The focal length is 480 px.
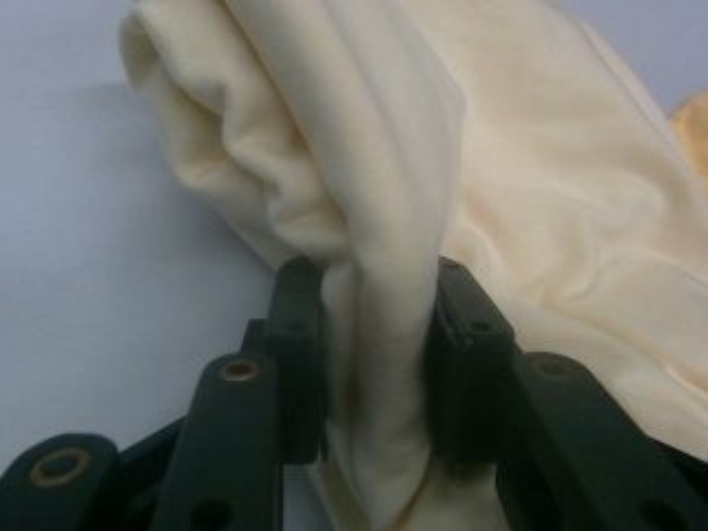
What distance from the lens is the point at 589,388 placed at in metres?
0.07

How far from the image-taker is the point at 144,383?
10.0 centimetres

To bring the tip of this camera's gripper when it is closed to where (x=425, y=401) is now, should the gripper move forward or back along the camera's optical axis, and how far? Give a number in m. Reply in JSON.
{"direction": "back", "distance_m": 0.027}

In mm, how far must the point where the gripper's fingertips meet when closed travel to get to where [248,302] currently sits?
28

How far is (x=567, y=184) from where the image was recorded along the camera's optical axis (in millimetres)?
166

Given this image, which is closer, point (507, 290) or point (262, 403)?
point (262, 403)

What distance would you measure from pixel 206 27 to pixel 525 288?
0.10 m

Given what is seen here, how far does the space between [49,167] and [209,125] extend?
43 millimetres

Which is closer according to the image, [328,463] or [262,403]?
[262,403]

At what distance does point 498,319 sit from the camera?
0.08 metres

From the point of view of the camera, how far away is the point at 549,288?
0.451 feet

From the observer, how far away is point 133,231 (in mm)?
109

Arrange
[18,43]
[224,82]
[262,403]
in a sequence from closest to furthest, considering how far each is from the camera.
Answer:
1. [262,403]
2. [224,82]
3. [18,43]

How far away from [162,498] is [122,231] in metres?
0.08

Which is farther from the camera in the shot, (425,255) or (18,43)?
(18,43)

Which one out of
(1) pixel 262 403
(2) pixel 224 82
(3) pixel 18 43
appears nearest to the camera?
(1) pixel 262 403

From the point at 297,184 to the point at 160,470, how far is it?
5.1 cm

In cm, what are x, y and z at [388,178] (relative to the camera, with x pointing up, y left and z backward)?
(1.5, -0.6, -8.2)

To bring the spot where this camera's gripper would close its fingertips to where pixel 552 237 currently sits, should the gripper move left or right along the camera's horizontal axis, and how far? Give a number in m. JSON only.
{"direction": "right", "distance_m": 0.057}

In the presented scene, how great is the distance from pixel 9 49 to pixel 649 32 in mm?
297

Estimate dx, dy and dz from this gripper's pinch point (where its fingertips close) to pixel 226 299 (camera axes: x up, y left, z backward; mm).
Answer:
(-1, 33, 0)

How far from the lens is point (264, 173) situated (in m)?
0.09

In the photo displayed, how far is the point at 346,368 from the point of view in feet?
0.29

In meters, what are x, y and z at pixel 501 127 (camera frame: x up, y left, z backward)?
(0.047, -0.049, -0.165)

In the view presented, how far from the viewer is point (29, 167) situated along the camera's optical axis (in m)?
0.10

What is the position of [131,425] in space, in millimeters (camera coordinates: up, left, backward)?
(-33, 46, -96)

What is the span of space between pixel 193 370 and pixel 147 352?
0.01m
